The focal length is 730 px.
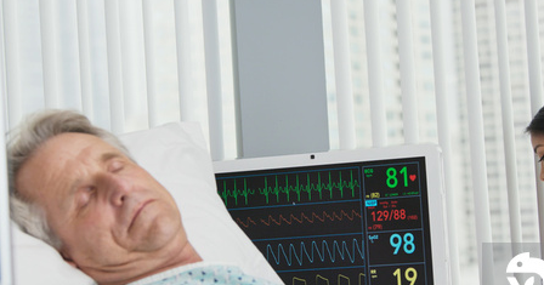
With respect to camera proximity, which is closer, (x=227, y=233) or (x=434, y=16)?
(x=227, y=233)

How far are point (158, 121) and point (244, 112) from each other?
0.89ft

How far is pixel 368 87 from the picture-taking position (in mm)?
2308

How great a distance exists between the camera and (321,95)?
2296mm

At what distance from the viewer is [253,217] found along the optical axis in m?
2.00

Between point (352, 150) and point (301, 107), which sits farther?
point (301, 107)

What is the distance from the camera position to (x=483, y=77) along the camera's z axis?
230 cm

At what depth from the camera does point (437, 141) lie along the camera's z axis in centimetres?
229

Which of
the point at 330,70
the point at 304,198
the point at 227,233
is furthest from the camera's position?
the point at 330,70

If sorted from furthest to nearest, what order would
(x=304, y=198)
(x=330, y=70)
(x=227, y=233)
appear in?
(x=330, y=70) > (x=304, y=198) > (x=227, y=233)

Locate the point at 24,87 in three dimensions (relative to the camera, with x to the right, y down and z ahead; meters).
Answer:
(-0.75, -0.17, 2.25)

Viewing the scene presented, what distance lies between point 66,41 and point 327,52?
0.81 metres

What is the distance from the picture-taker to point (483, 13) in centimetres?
231

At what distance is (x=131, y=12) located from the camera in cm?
233

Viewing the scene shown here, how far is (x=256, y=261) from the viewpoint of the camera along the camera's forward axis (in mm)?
1677

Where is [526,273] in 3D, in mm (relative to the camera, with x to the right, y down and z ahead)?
(783, 404, 2232)

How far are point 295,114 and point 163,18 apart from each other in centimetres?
52

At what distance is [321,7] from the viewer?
91.4 inches

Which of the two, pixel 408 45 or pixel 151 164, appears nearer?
pixel 151 164

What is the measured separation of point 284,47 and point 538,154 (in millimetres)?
830

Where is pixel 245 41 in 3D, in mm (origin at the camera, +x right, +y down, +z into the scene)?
(-82, -316, 2315)

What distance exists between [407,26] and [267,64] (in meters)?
0.45

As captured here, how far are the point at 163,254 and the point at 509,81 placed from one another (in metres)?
1.36
